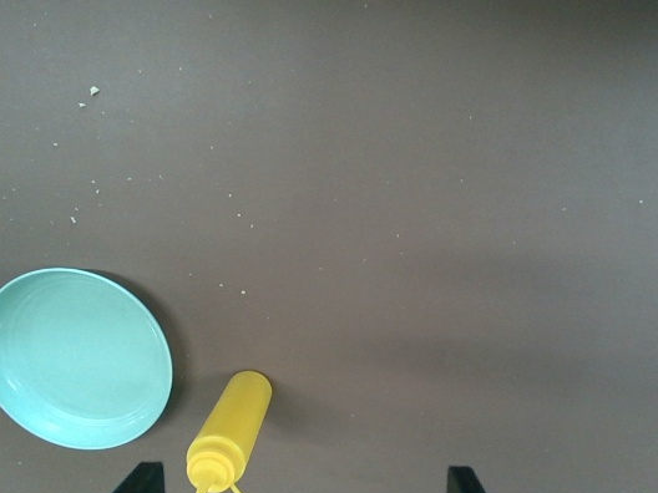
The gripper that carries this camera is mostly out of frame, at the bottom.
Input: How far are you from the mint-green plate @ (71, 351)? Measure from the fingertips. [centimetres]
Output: 43.8 centimetres
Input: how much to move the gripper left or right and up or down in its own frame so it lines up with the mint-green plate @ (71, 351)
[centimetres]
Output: 27.1 centimetres left / 3.3 centimetres down
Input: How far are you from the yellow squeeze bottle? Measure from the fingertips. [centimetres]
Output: 23.2 centimetres
